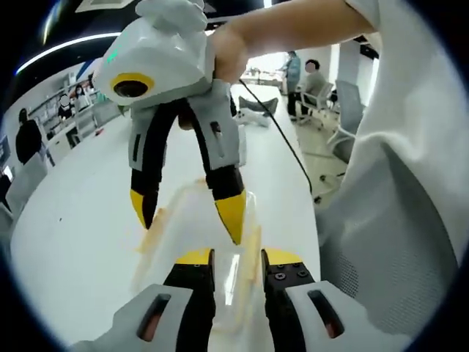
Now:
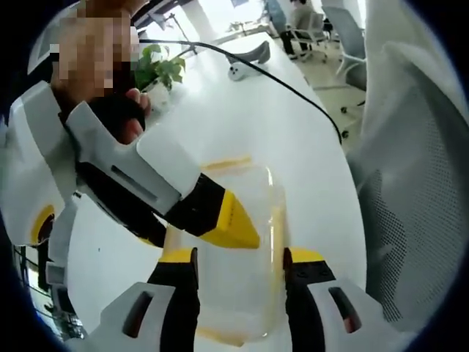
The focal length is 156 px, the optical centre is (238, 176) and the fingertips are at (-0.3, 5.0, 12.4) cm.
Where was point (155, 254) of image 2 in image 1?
[134, 239]
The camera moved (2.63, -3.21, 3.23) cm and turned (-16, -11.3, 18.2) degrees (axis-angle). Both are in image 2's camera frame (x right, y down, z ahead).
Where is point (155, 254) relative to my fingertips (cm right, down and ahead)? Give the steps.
Match in image 1: (134, 239)
Lens distortion: too large to triangulate
Depth by eye ~ 21.8 cm
Right of the camera ~ -14.4 cm
Down from the camera ~ 13.6 cm
From the fingertips = (right, down, depth) - fingertips = (-14.4, 13.6, 21.8) - (-0.3, 5.0, 12.4) = (-14.1, 8.6, 9.4) cm
Would the fingertips close on that exact spot? no
